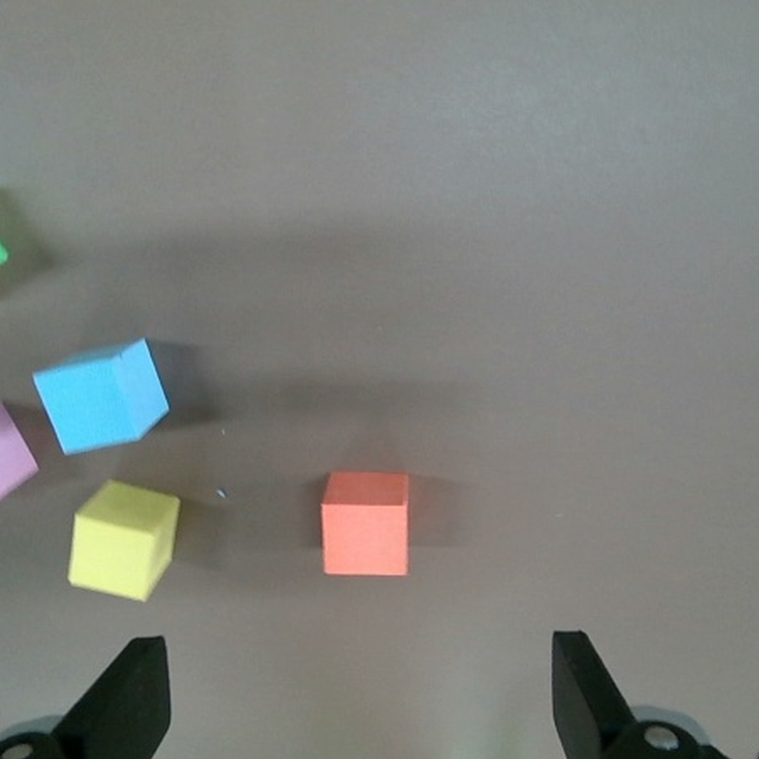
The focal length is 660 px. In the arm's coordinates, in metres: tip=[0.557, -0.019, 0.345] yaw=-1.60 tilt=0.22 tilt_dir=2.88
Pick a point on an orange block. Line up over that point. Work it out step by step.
Orange block: pixel (366, 522)
Spot straight below the gripper: (407, 338)
Gap right in the picture ≈ -0.029 m
Gap up in the picture ≈ -0.126 m
Picture right, in the arm's axes = (cos(yaw), sin(yaw)) = (cos(-1.60), sin(-1.60)) = (-0.029, -1.000)
Picture up, in the arm's axes = (-sin(yaw), cos(yaw)) = (1.000, -0.029)
Move = gap right × picture right + gap up × picture up = -0.029 × (-0.029, -1.000) + (-0.126) × (1.000, -0.029) = (-0.125, 0.033) m
Target = tip + move = (0.557, -0.019) + (-0.125, 0.033) = (0.432, 0.014) m
Length of the move = √((-0.125)² + 0.033²) = 0.129 m
Already lined up (within 0.02 m)? 0.129 ≥ 0.02, so no
